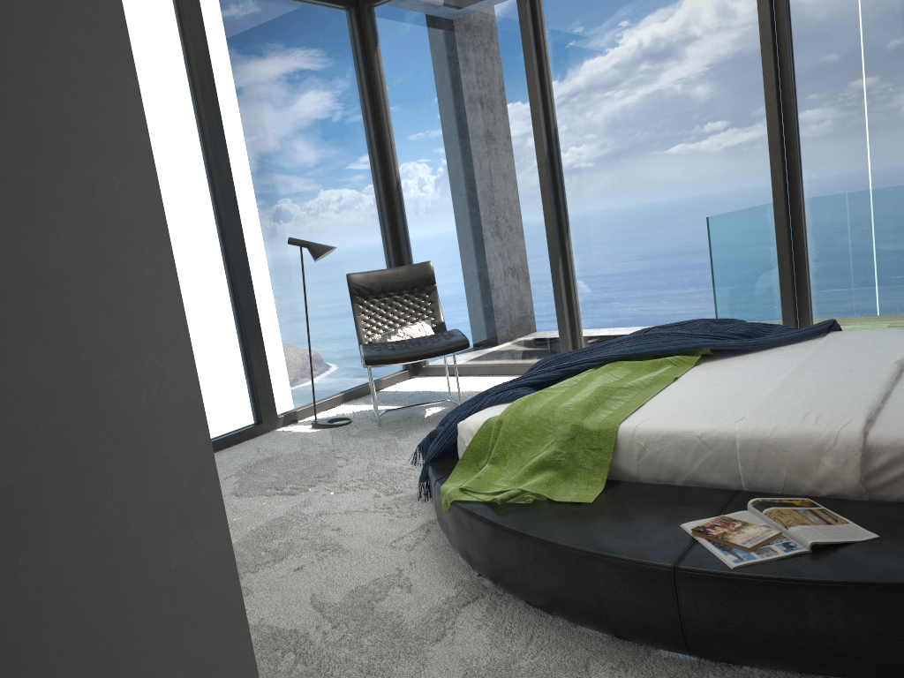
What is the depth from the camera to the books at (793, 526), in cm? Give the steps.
Edges: (681, 525), (878, 535)
Actual size parallel to the image plane ≈ 52.3 cm
Size in pixels = √((878 - 681)² + (535 - 525)²) = 197 px
Focal length ≈ 780 px
Depth = focal length × actual size / size in pixels = 780 × 52.3 / 197 = 207.1 cm
